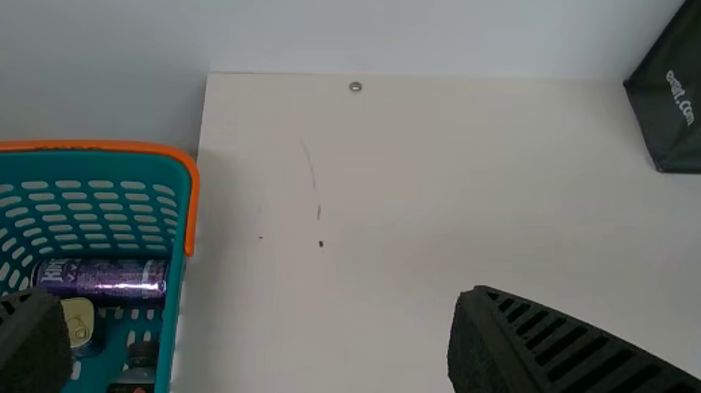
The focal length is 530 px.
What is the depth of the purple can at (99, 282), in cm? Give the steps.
Physical size ≈ 4.7 cm
Edges: (99, 260), (99, 302)
Apparent size = 302 - 260 = 42 px
Depth = focal length · physical size / apparent size = 530 · 4.7 / 42 = 59.3 cm
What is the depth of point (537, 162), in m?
0.546
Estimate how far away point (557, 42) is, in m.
0.555
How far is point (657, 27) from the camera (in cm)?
53.6
